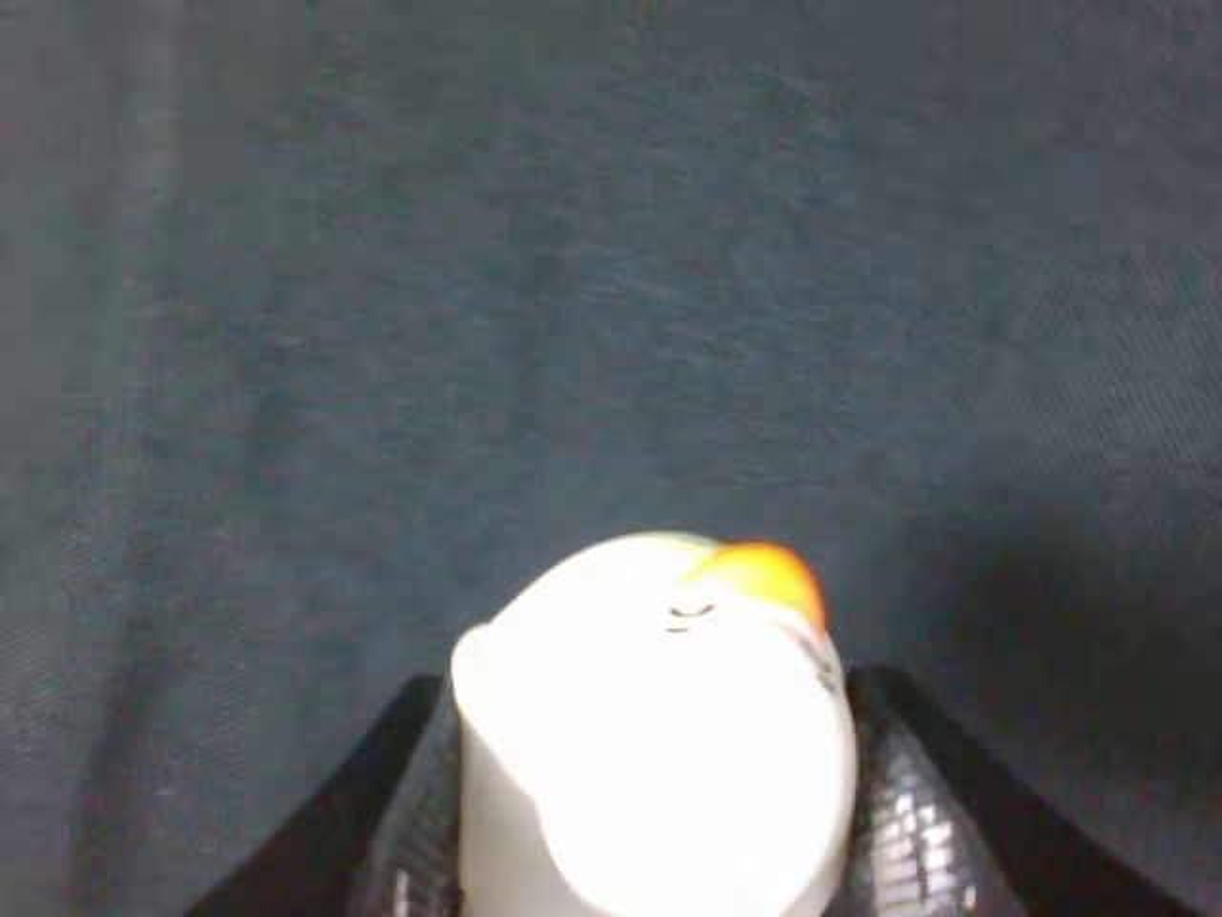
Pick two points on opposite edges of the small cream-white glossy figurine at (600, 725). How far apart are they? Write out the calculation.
Physical size ≈ 3.5 cm
Edges: (463, 725), (852, 725)
Apparent size = 852 − 463 = 389 px
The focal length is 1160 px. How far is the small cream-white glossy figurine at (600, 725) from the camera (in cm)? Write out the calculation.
Distance from the camera = focal length × physical size ÷ apparent size = 1160 × 3.5 ÷ 389 = 10.4 cm
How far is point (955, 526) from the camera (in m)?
0.277
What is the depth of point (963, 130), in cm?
24.9
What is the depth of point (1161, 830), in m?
0.298
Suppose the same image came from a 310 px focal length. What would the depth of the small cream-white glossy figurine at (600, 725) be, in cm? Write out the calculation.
Distance from the camera = focal length × physical size ÷ apparent size = 310 × 3.5 ÷ 389 = 2.8 cm
